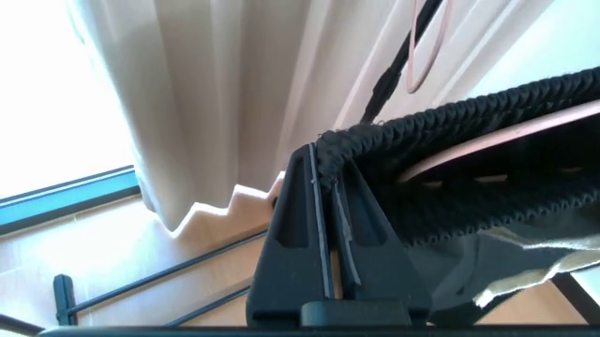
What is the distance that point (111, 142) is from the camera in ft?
3.502

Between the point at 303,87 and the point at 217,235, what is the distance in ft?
2.104

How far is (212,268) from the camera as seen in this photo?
110.8 centimetres

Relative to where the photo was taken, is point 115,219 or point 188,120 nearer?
point 188,120

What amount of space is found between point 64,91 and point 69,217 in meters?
0.518

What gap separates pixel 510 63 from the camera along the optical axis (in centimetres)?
125.0

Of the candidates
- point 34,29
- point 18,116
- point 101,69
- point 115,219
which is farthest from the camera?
point 115,219

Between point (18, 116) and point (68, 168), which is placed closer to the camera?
point (18, 116)

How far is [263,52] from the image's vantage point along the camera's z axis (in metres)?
0.736

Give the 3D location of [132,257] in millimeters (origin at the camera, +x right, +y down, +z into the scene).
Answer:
(-572, 316, 1073)

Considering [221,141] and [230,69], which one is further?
[221,141]

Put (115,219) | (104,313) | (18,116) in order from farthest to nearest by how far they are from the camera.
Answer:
(115,219) → (104,313) → (18,116)

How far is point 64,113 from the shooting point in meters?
0.887

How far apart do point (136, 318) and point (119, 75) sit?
31.17 inches

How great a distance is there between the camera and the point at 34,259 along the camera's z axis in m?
1.012

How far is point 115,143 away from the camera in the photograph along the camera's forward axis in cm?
108.0

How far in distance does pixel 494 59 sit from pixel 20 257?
1917 millimetres

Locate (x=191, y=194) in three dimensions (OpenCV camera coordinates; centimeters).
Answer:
(-37.5, 9.4, 110.6)

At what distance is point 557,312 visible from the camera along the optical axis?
50.05 inches

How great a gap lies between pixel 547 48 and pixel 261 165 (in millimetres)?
1152

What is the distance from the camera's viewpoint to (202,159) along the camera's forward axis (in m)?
0.935

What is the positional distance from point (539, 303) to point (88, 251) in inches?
70.10

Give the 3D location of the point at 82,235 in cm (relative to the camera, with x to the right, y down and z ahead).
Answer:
(-75.5, 24.0, 108.4)
